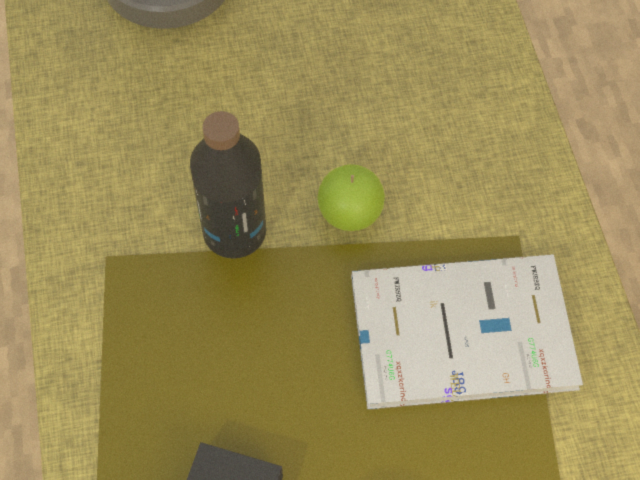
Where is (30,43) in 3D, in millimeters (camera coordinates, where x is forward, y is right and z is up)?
(1141, -309, 209)

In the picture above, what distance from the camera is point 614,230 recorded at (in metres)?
1.88

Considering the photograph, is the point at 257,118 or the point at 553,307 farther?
the point at 257,118

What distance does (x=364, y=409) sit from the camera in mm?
947

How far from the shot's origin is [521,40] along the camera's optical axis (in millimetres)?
1147

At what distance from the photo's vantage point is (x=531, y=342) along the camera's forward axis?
963 mm

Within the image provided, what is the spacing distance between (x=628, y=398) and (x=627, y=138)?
1103 mm

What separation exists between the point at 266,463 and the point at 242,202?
0.734 feet

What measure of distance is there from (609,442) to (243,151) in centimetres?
40.7

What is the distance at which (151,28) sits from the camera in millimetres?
1152

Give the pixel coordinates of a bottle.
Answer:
(228, 188)

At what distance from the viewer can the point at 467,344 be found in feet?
3.16

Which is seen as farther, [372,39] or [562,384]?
[372,39]

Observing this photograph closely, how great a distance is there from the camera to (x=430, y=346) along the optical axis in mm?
961

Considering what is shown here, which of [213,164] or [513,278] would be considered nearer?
[213,164]

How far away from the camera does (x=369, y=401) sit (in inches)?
36.84

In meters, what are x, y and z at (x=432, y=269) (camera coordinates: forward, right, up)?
(0.998, 0.105, -0.027)

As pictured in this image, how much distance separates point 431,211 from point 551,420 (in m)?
0.23
